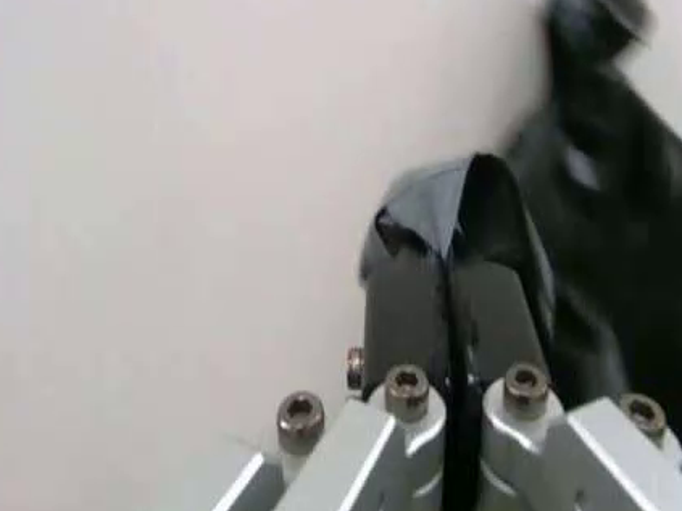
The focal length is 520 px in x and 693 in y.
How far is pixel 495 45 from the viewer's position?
0.375 metres

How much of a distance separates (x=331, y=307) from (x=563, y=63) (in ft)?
0.710

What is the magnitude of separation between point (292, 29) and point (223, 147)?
7.3 cm

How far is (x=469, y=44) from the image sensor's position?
371mm

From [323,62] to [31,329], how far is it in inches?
8.63

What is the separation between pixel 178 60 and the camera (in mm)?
332

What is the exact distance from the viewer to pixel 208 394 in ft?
1.181

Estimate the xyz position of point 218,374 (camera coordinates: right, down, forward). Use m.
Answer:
(-0.081, 0.060, 0.360)

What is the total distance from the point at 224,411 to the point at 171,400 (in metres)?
0.035

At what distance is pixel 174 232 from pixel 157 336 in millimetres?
52

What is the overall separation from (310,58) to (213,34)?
6.1 cm

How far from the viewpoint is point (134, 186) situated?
33.5 centimetres

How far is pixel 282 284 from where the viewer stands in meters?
0.362

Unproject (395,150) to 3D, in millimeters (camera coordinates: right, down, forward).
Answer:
(40, -56, 368)

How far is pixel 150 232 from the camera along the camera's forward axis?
0.340 m

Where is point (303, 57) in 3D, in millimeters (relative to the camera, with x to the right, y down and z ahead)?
(-23, -98, 348)

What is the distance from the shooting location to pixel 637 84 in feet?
1.322

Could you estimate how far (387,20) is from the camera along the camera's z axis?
35.6 centimetres
